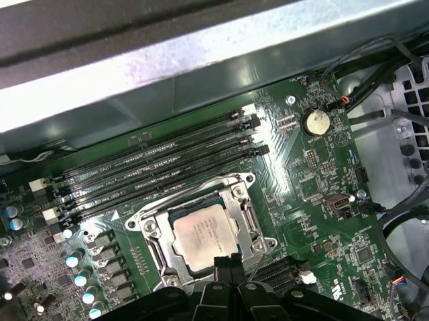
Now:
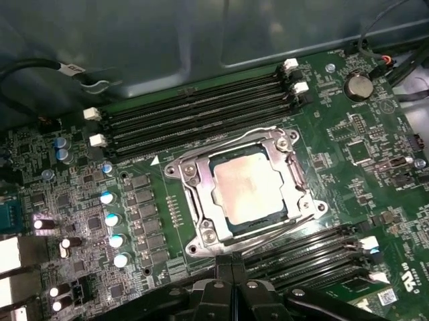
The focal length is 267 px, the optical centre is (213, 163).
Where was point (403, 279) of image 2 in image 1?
[332, 291]
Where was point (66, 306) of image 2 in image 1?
out of view
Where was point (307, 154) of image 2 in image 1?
[262, 195]
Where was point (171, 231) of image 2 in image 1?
[139, 277]
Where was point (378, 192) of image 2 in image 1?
[322, 224]
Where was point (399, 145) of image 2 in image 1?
[347, 178]
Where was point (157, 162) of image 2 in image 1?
[117, 217]
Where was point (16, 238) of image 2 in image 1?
out of view
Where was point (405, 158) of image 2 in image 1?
[349, 198]
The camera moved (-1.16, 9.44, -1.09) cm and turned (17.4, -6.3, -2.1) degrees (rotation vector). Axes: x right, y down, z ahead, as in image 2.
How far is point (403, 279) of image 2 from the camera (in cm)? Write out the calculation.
Match in image 1: (332, 291)
Lens distortion: small
With the camera's turn undone = (332, 291) rotated by (-17.4, 6.3, 2.1) degrees = (397, 434)
Parallax in y = 434 - 279 = 155 px
Pixels from centre = 434 - 163 = 271 px
Depth = (focal length * move down - pixels from centre * move ahead) / parallax = (267 * 9.44 - 271 * (-1.09)) / 155 = (2520.48 - (-295.39)) / 155 = 2815.87 / 155 = 18.2 cm
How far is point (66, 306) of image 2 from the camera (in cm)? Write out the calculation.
Match in image 1: out of view, so can't triangulate
Estimated depth ≈ 15.6 cm
